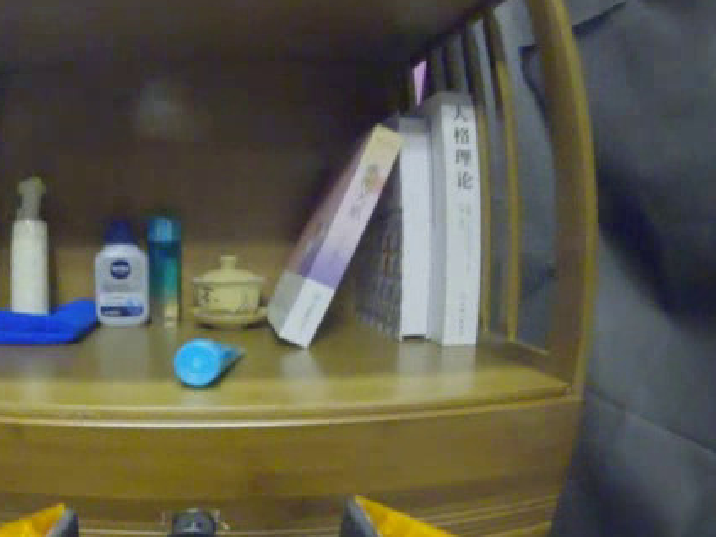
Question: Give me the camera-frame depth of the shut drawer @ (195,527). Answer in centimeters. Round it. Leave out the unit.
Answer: 26

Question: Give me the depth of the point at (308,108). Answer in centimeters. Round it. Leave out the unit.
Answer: 69

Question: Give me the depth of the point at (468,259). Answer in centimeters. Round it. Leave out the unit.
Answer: 51

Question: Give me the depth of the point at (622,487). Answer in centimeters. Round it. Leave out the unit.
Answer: 79

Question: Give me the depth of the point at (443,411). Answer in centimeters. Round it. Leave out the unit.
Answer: 34

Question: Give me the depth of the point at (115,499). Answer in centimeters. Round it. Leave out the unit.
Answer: 28

